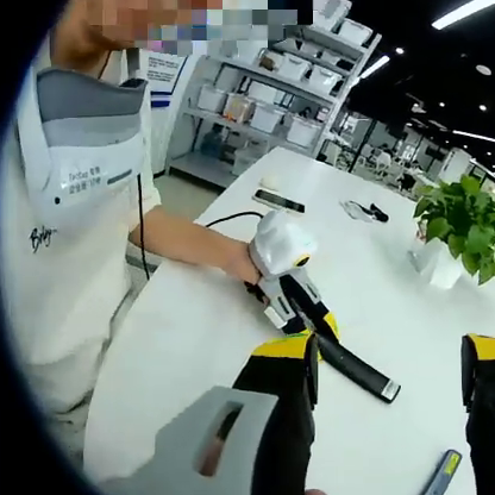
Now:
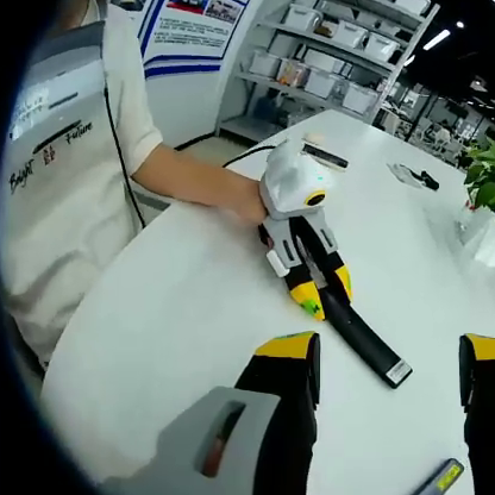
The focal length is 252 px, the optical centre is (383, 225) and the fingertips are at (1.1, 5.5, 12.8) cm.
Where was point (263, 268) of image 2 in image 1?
[254, 317]
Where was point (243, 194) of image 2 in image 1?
[233, 255]
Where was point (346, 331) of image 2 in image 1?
[340, 364]
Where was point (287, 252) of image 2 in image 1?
[283, 307]
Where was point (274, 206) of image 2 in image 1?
[267, 269]
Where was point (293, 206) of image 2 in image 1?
[284, 268]
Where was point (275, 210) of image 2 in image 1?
[268, 272]
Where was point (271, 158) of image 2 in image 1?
[264, 229]
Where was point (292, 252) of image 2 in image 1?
[286, 307]
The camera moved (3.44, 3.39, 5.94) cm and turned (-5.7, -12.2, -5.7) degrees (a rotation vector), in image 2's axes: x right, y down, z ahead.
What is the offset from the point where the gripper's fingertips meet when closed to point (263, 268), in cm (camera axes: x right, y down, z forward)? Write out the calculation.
Match in image 1: (254, 317)
Lens distortion: too large to triangulate
Depth by eye ≈ 28.9 cm
Right of the camera ≈ -15.1 cm
Down from the camera ≈ 5.4 cm
From the fingertips = (right, down, depth) − fingertips = (-15.1, 5.4, 28.9) − (1.1, 5.5, 12.8) = (-16.2, -0.1, 16.1) cm
Would the fingertips close on that exact spot? no
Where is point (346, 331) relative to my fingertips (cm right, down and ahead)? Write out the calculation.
Match in image 1: (340, 364)
Lens distortion: too large to triangulate
Depth by eye ≈ 26.2 cm
Right of the camera ≈ -4.1 cm
Down from the camera ≈ 11.8 cm
From the fingertips = (right, down, depth) − fingertips = (-4.1, 11.8, 26.2) − (1.1, 5.5, 12.8) = (-5.2, 6.3, 13.4) cm
Would the fingertips close on that exact spot? no
